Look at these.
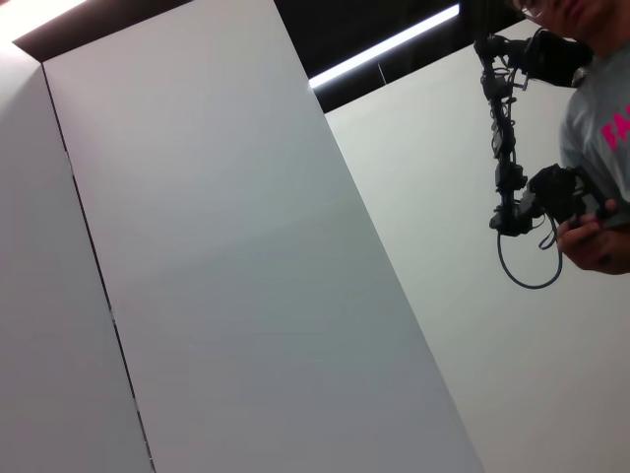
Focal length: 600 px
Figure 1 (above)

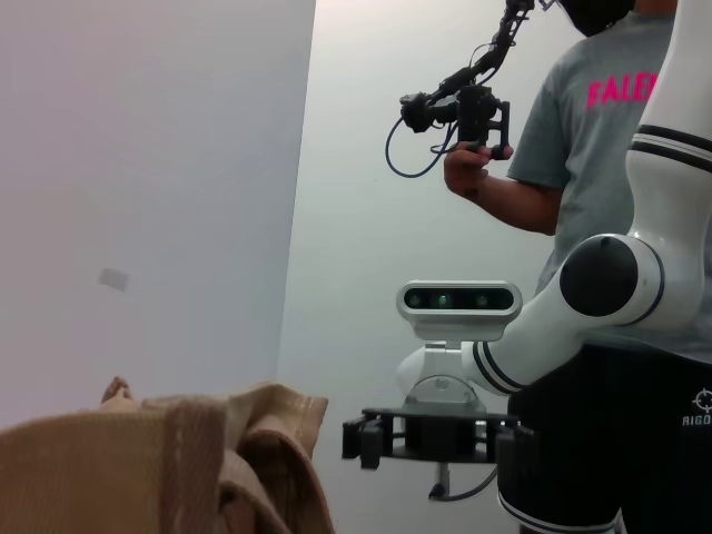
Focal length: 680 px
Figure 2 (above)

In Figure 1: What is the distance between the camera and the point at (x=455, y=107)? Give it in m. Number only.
2.95
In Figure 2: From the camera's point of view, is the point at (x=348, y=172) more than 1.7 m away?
yes
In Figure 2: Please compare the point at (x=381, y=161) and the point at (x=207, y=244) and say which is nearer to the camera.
point at (x=207, y=244)
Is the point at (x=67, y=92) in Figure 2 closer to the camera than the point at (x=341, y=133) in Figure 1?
yes
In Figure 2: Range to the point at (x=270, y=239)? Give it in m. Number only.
0.82
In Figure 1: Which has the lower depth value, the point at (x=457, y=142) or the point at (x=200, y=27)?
point at (x=200, y=27)
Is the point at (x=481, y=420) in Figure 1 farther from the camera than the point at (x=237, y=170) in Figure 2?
yes
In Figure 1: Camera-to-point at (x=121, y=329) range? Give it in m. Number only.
0.85
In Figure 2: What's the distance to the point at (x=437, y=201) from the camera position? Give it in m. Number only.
2.72
